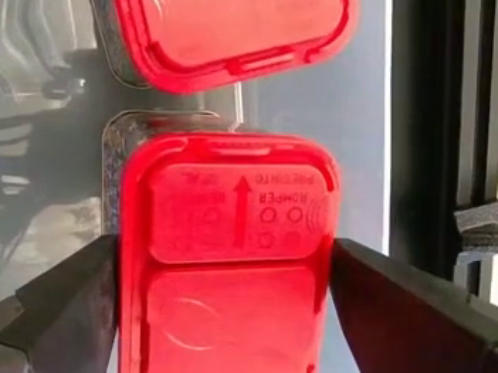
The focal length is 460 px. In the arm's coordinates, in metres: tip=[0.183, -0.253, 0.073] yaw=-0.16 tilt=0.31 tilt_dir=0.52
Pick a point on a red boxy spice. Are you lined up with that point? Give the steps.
Red boxy spice: at (226, 291)
Spot straight below the gripper: (232, 257)
Offset right in the picture ≈ -0.007 m
Offset up in the picture ≈ -0.001 m
Picture right, in the arm's axes = (cos(yaw), sin(yaw)) = (cos(-0.16), sin(-0.16)) = (0.987, -0.159)
Picture up, in the arm's axes = (-sin(yaw), cos(yaw)) = (0.159, 0.987)
Move = offset right · picture right + offset up · picture up = -0.007 · (0.987, -0.159) + (-0.001) · (0.159, 0.987) = (-0.007, 0.000) m
New position = tip + move = (0.183, -0.253) + (-0.007, 0.000) = (0.176, -0.253) m
Length of the move = √((-0.007)² + 0.000²) = 0.007 m
Lined up (within 0.02 m)? 0.007 < 0.02, so yes
